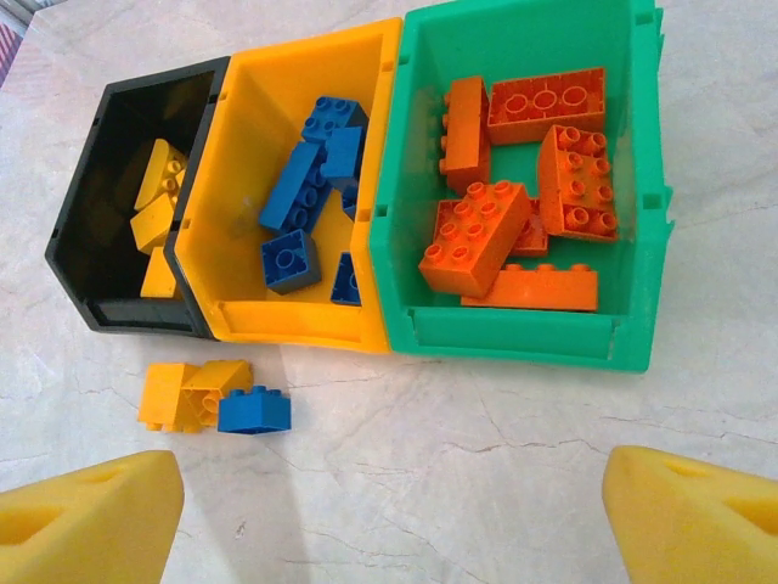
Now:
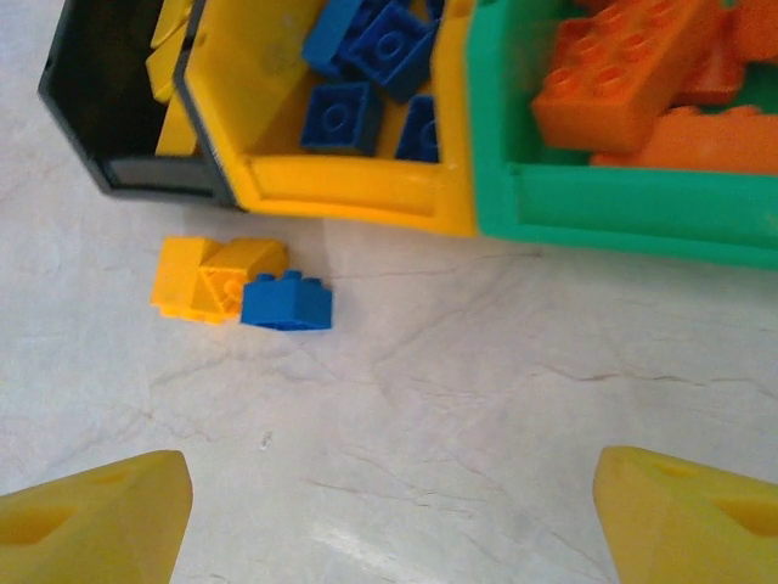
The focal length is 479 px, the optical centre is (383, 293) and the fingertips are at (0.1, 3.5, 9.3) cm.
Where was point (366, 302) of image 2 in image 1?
[317, 405]
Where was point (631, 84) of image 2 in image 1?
[474, 257]
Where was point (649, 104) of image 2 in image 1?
[490, 263]
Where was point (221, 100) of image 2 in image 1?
[201, 263]
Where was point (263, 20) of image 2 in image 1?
[229, 203]
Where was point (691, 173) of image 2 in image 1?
[516, 311]
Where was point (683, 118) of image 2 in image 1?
[513, 272]
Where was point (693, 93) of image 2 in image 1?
[523, 249]
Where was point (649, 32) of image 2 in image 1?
[484, 222]
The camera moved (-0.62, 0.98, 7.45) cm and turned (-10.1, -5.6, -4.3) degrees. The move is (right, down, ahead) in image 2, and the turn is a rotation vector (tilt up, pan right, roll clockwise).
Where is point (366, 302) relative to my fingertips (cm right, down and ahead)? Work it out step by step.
Match in image 1: (317, 405)
Lens distortion: small
With the camera's turn undone = (317, 405) rotated by (10.1, 5.6, 4.3) degrees = (360, 315)
Disparity in y = 315 - 302 = 13 px
Pixels from centre = 315 - 293 = 22 px
Depth = (focal length * move down - pixels from centre * move ahead) / disparity = (479 * 0.98 - 22 * 7.45) / 13 = (469.42 - 163.9) / 13 = 305.52 / 13 = 23.5 cm
Right of the camera = (x - centre x) * depth / focal length = (366 - 383) * 23.5 / 479 = -0.8 cm
Down from the camera = (y - centre y) * depth / focal length = (302 - 293) * 23.5 / 479 = 0.4 cm
Offset = (right, down, depth) - fingertips = (-0.8, 0.4, 23.5) - (0.1, 3.5, 9.3) = (-0.9, -3.1, 14.2) cm
Between the fingers? no
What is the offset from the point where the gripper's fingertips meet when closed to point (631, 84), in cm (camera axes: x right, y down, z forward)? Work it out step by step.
Match in image 1: (474, 257)
Lens distortion: small
With the camera's turn undone = (474, 257) rotated by (10.1, 5.6, 4.3) degrees = (533, 177)
Disparity in x = 533 - 631 = -98 px
Pixels from centre = 533 - 383 = 150 px
Depth = (focal length * move right - pixels from centre * move ahead) / disparity = (479 * (-0.62) - 150 * 7.45) / (-98) = (-296.98 - 1117.5) / (-98) = -1414.48 / (-98) = 14.4 cm
Right of the camera = (x - centre x) * depth / focal length = (631 - 383) * 14.4 / 479 = 7.5 cm
Down from the camera = (y - centre y) * depth / focal length = (84 - 293) * 14.4 / 479 = -6.3 cm
Offset = (right, down, depth) - fingertips = (7.5, -6.3, 14.4) - (0.1, 3.5, 9.3) = (7.4, -9.8, 5.1) cm
Between the fingers? no
